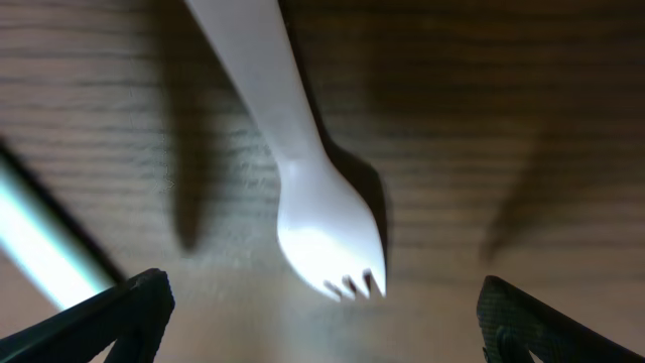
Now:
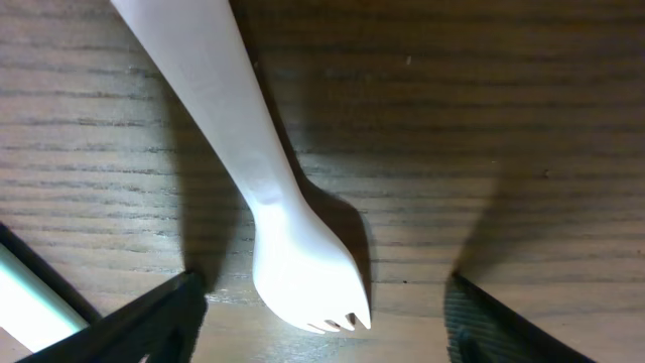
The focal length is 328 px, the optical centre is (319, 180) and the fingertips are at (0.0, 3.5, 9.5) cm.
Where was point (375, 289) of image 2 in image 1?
[391, 255]
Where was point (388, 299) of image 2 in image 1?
[405, 265]
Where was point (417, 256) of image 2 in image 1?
[439, 220]
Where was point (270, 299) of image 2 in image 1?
[293, 254]
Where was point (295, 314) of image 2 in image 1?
[315, 270]
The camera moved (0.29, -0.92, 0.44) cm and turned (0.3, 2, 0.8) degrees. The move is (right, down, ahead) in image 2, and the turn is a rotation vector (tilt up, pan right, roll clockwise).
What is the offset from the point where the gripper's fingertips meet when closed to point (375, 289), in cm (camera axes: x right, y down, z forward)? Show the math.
In image 1: (391, 255)
Lens distortion: small
Without the rotation = (391, 255) rotated by (-0.3, -2, -0.8) degrees = (380, 255)
Shift in y = 255 − 289 = -34 px
Pixels from centre = 255 − 180 = 75 px
Depth = (focal length × move down − pixels from centre × move ahead) ÷ shift = (328 × (-0.92) − 75 × 0.44) ÷ (-34) = (-301.76 − 33) ÷ (-34) = -334.76 ÷ (-34) = 9.8 cm
Right of the camera = (x − centre x) × depth ÷ focal length = (375 − 319) × 9.8 ÷ 328 = 1.7 cm
Down from the camera = (y − centre y) × depth ÷ focal length = (289 − 180) × 9.8 ÷ 328 = 3.3 cm
Offset = (right, down, depth) − fingertips = (1.7, 3.3, 9.8) − (0.0, 3.5, 9.5) = (1.7, -0.2, 0.3) cm
If I closed now, would that point be between the fingertips? yes
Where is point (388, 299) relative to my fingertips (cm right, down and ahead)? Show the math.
In image 1: (405, 265)
Lens distortion: small
Without the rotation = (405, 265) rotated by (-0.3, -2, -0.8) degrees = (394, 265)
Shift in y = 265 − 299 = -34 px
Pixels from centre = 265 − 180 = 85 px
Depth = (focal length × move down − pixels from centre × move ahead) ÷ shift = (328 × (-0.92) − 85 × 0.44) ÷ (-34) = (-301.76 − 37.4) ÷ (-34) = -339.16 ÷ (-34) = 10.0 cm
Right of the camera = (x − centre x) × depth ÷ focal length = (388 − 319) × 10.0 ÷ 328 = 2.1 cm
Down from the camera = (y − centre y) × depth ÷ focal length = (299 − 180) × 10.0 ÷ 328 = 3.6 cm
Offset = (right, down, depth) − fingertips = (2.1, 3.6, 10.0) − (0.0, 3.5, 9.5) = (2.1, 0.1, 0.5) cm
If I closed now, would that point be between the fingertips? maybe
